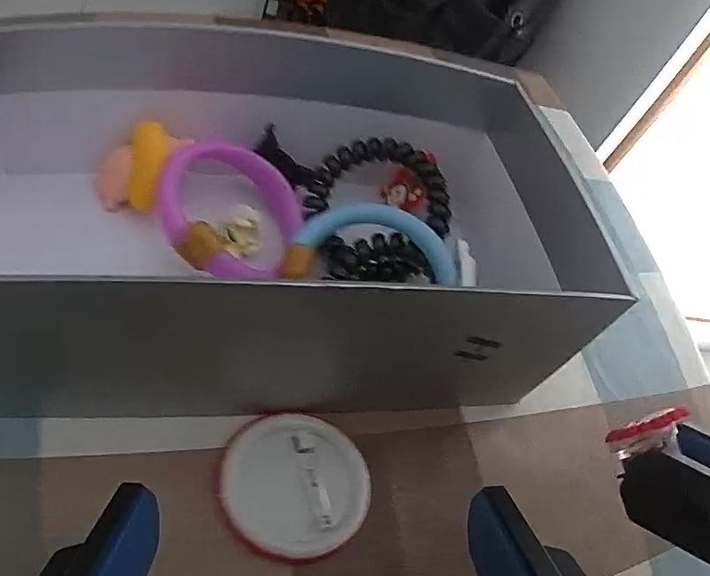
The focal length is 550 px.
the surface at (x=596, y=531) distance from viewpoint: 0.16 meters
the surface at (x=373, y=530) range from camera: 0.14 meters
3D distance between the surface at (x=391, y=257) and the surface at (x=373, y=530): 0.09 meters
the surface at (x=391, y=257) behind the surface at (x=268, y=466) (depth): 0.04 meters
estimated 3D distance, the surface at (x=87, y=7) to the surface at (x=144, y=468): 1.17 meters
farther item, the surface at (x=87, y=7) vs the surface at (x=87, y=356): the surface at (x=87, y=7)
lens-to-surface at (x=144, y=468) distance: 0.13 meters
